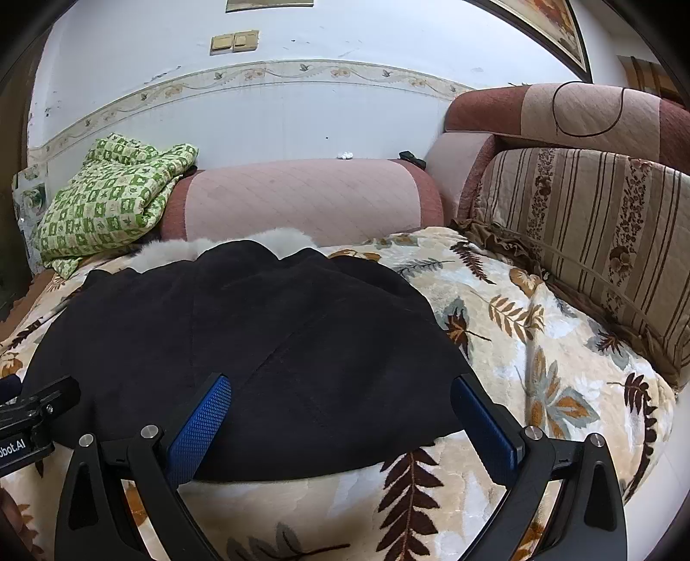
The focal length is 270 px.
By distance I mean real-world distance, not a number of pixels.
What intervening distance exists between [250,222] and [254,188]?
88 mm

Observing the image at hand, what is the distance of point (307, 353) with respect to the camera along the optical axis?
182 mm

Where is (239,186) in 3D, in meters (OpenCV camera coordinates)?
(-0.255, -0.277, 0.592)

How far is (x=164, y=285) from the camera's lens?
205 millimetres

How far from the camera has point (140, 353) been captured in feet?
0.50

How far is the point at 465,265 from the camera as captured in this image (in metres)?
0.53

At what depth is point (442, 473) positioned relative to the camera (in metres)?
0.17

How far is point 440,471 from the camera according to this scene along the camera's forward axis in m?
0.17

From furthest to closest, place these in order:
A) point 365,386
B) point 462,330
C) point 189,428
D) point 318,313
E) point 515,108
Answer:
point 515,108
point 462,330
point 318,313
point 365,386
point 189,428

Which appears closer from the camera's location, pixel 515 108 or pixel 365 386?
pixel 365 386

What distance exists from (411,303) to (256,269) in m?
0.15

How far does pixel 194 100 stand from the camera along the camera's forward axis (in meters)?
0.61

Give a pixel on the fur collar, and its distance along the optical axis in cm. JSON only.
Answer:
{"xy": [286, 242], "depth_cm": 41.0}

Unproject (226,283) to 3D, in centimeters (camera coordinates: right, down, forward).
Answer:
(-9.9, -1.2, 21.5)

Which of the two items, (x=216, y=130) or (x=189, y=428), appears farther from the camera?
(x=216, y=130)

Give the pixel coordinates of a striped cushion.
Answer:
(595, 225)

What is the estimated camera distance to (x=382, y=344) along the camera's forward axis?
0.20m

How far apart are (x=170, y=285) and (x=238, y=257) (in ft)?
0.25

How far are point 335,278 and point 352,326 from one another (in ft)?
0.19
